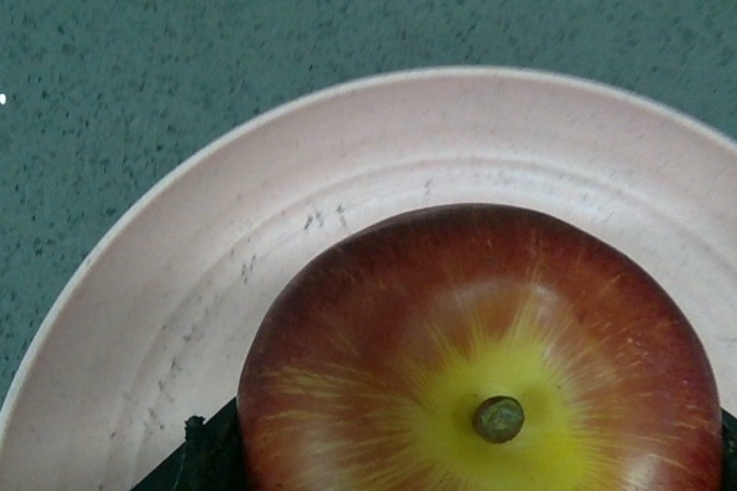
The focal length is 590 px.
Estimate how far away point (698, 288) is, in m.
0.163
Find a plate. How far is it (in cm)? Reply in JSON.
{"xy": [143, 340], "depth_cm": 14.4}
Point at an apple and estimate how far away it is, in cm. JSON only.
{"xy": [477, 396], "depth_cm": 7.8}
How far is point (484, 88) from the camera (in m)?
0.162
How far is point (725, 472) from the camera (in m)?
0.088
